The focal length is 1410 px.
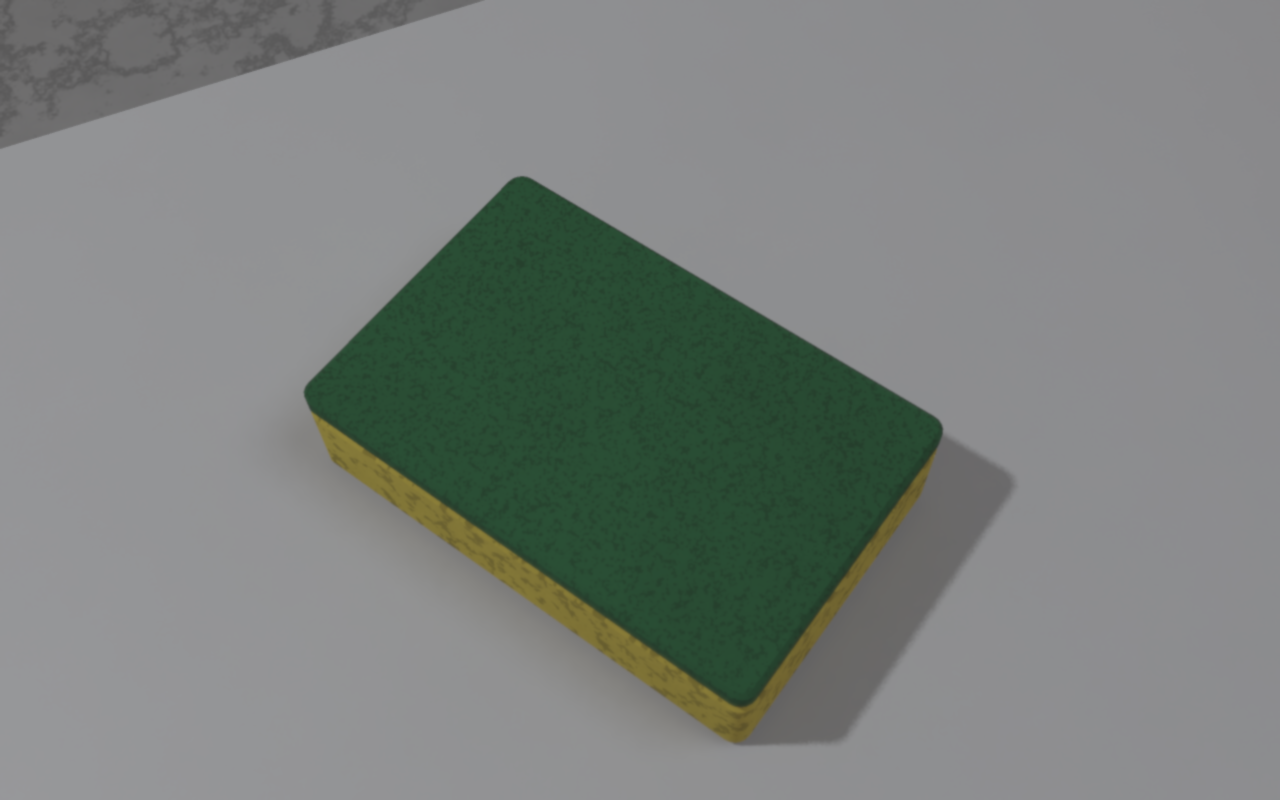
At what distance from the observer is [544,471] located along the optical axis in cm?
27.6

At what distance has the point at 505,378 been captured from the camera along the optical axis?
28.7 centimetres

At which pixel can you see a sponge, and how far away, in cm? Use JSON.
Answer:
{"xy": [627, 449], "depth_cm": 27.9}

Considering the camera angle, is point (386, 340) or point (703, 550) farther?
point (386, 340)

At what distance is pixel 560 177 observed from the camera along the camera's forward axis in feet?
1.151

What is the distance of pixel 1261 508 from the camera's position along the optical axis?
0.303 m

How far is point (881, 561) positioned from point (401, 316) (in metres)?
0.114

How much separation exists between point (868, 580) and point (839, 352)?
5.7cm

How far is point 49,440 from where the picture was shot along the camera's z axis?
0.315 m

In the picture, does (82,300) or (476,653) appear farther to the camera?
(82,300)

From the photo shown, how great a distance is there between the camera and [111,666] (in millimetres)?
288

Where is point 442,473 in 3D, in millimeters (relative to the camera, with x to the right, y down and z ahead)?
(-39, 14, 277)

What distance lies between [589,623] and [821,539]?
0.159 feet

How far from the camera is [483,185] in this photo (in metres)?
0.350

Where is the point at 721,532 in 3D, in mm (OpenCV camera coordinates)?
(16, 25, 269)

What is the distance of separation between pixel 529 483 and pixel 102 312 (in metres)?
0.125

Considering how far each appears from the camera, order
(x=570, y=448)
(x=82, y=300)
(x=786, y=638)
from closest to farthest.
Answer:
(x=786, y=638) → (x=570, y=448) → (x=82, y=300)

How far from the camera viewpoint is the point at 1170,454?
30.9cm
